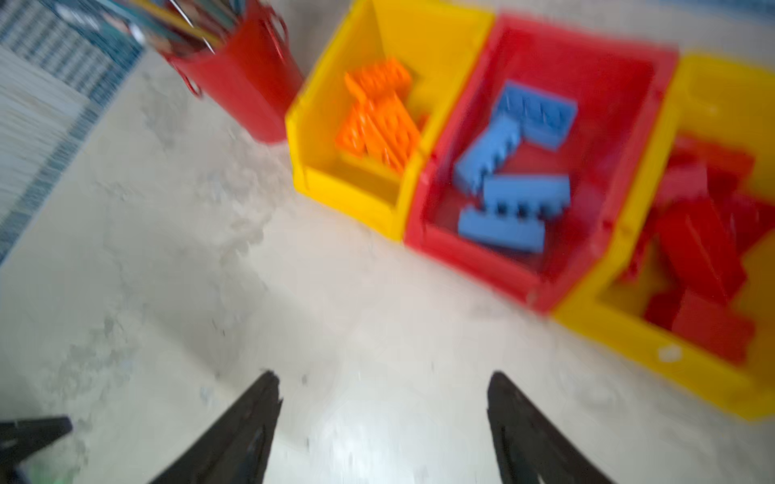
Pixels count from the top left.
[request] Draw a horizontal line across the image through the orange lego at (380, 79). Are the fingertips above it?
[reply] No.
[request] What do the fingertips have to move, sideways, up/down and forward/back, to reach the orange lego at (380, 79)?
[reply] 0.1 centimetres to the right, 9.7 centimetres up and 24.1 centimetres forward to get there.
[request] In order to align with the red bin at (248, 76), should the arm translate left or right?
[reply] Left, judging by the image.
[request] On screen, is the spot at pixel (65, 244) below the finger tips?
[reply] No.
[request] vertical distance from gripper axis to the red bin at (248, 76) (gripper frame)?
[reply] 9.9 centimetres up relative to the gripper axis.
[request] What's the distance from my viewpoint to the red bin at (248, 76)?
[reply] About 24.2 centimetres.
